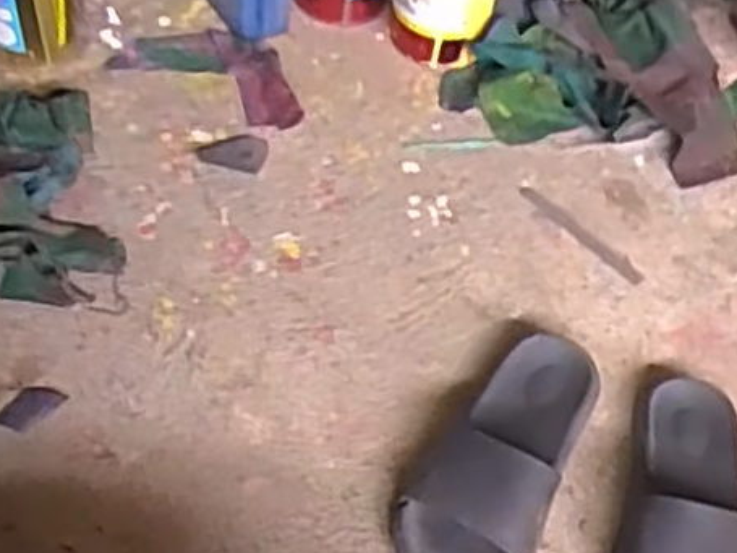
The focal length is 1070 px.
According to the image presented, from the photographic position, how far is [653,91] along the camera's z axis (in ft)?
3.834

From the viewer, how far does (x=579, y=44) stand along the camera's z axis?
1.178 metres

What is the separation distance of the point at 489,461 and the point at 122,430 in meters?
0.299

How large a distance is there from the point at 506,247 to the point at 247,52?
35.1 centimetres

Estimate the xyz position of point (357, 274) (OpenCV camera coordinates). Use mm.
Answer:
(-11, 0, 1003)

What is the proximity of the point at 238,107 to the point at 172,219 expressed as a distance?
15.9 centimetres

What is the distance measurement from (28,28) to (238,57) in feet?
0.694

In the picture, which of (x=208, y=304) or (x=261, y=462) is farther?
(x=208, y=304)

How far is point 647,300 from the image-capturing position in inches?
40.37

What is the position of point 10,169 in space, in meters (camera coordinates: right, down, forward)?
(-0.320, -0.093, 0.975)

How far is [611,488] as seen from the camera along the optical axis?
89.4 cm

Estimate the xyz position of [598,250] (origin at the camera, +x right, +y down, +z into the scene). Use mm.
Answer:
(225, -23, 1058)

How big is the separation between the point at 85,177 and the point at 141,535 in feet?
1.210

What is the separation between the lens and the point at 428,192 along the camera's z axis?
3.566 ft

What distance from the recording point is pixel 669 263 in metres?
1.061

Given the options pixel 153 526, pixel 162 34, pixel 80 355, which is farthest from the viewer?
pixel 162 34

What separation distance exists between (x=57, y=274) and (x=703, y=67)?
71.6 cm

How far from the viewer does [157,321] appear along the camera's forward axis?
3.082 feet

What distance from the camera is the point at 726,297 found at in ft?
3.421

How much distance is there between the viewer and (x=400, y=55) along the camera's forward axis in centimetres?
119.9

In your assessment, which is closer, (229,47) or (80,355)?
(80,355)

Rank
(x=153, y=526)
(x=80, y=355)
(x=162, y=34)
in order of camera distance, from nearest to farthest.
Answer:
(x=153, y=526)
(x=80, y=355)
(x=162, y=34)

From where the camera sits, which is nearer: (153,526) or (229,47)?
(153,526)
